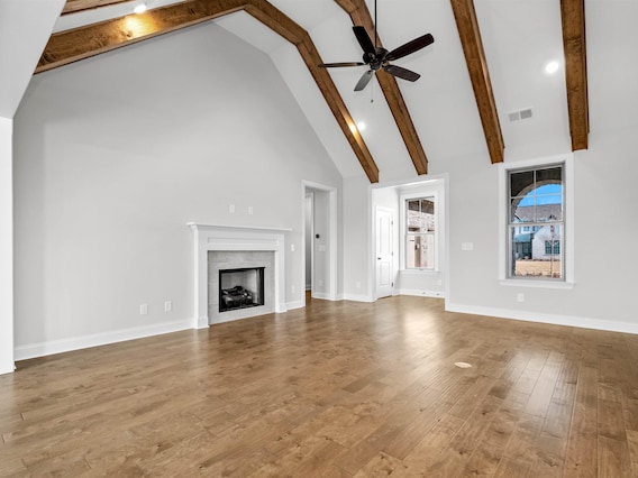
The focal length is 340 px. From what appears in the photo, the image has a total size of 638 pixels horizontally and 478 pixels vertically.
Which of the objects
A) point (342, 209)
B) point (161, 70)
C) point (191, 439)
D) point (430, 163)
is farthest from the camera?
point (342, 209)

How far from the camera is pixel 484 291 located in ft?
19.5

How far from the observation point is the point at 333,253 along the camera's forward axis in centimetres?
760

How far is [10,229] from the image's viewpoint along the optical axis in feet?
10.6

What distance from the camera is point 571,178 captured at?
5179 millimetres

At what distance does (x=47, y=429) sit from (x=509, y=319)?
590 cm

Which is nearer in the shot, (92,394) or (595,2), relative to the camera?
(92,394)

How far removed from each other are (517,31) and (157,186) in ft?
16.5

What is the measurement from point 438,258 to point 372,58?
543cm

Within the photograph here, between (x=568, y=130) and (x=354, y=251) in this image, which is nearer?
(x=568, y=130)

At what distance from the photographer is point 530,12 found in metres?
4.13

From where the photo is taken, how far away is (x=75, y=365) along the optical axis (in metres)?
3.39

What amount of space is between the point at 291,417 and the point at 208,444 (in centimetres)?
57

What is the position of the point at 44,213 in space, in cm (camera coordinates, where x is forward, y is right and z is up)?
(370, -298, 27)

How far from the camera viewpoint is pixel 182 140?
4856 mm

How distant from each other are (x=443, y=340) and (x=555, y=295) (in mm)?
2328

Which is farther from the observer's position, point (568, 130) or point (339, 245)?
point (339, 245)

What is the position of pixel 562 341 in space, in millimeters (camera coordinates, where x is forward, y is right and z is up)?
(4300, 3013, -1274)

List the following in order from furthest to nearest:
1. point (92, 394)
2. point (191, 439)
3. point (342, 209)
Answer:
point (342, 209) → point (92, 394) → point (191, 439)

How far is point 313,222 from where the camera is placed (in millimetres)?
8077

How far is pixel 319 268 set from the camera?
7.89 meters

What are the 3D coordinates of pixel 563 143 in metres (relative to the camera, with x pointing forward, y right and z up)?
(5.24, 3.69, 1.45)

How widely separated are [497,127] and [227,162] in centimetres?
424
